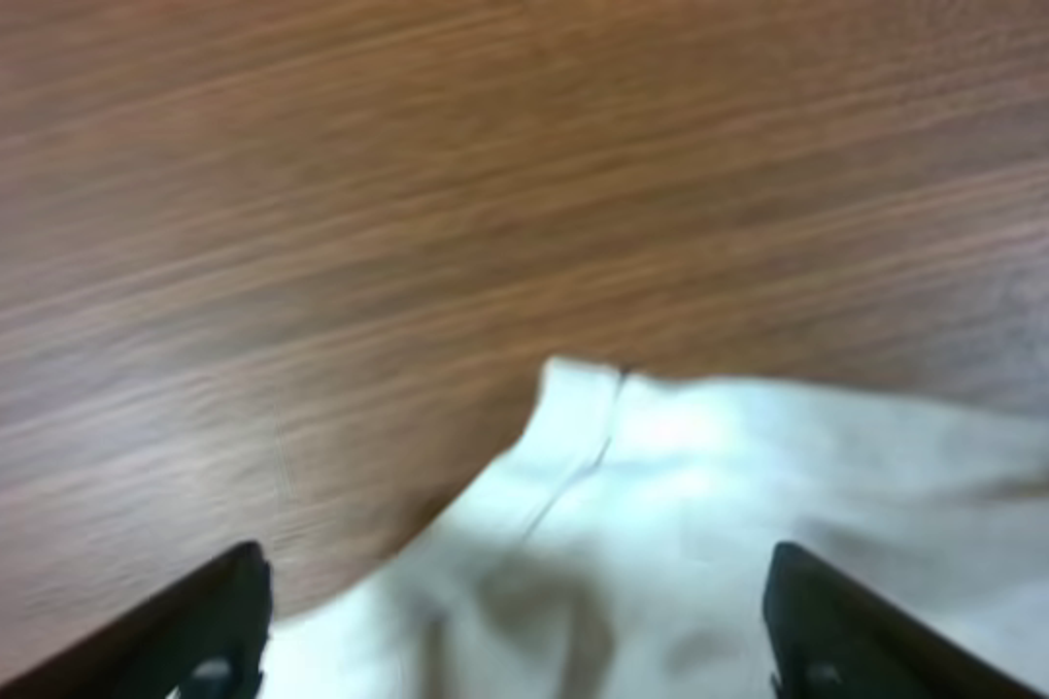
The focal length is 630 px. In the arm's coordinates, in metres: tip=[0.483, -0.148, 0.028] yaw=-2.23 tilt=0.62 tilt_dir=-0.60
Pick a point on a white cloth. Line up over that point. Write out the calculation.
White cloth: at (572, 589)
Spot straight below the gripper: (526, 542)
Error right in the picture ≈ 0.010 m
Error up in the picture ≈ -0.009 m
Picture right, in the arm's axes = (cos(yaw), sin(yaw)) = (cos(-2.23), sin(-2.23)) = (-0.612, -0.790)
Picture up, in the arm's axes = (-sin(yaw), cos(yaw)) = (0.790, -0.612)
Move = error right × picture right + error up × picture up = 0.010 × (-0.612, -0.790) + (-0.009) × (0.790, -0.612) = (-0.013, -0.002) m
New position = tip + move = (0.483, -0.148) + (-0.013, -0.002) = (0.470, -0.150) m
Distance to move = √((-0.013)² + (-0.002)²) = 0.013 m
Already lined up (within 0.02 m)? 0.013 < 0.02, so yes
